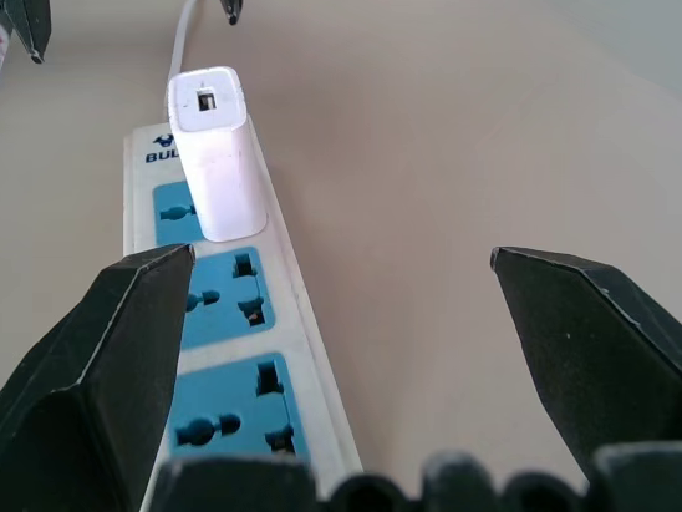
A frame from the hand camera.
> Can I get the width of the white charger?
2.3 centimetres.
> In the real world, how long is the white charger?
5.9 centimetres.
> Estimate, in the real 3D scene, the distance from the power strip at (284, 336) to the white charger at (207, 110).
7.4 centimetres.
